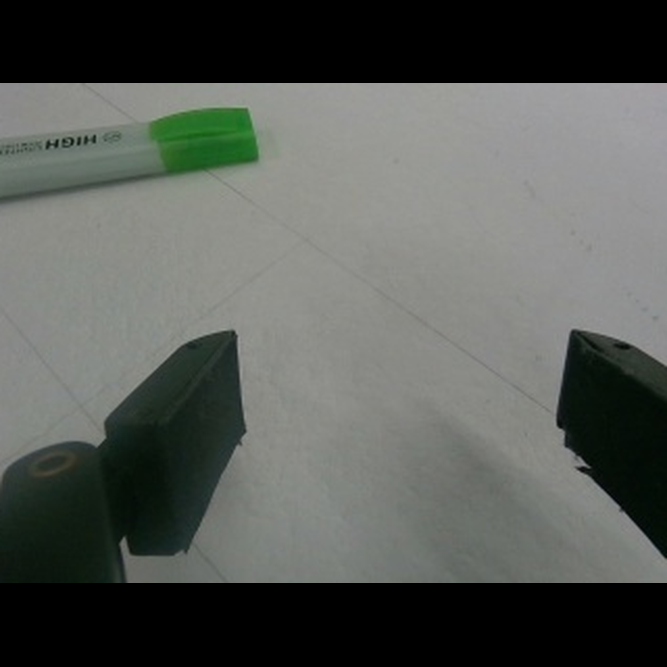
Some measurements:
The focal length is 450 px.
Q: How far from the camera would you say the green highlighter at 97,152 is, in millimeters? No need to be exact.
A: about 185 mm
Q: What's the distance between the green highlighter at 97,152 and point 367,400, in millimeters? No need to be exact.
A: about 147 mm
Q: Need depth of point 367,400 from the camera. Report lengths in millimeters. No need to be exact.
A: about 139 mm
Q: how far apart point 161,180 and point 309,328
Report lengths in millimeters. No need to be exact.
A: about 99 mm
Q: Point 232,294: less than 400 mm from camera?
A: yep
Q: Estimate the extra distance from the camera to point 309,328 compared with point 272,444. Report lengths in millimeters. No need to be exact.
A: about 21 mm
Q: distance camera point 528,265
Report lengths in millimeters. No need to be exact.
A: about 167 mm
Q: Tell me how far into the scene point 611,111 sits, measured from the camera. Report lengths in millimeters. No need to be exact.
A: about 221 mm
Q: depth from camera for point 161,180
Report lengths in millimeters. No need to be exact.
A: about 195 mm
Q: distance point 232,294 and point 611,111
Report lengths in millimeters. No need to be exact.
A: about 212 mm
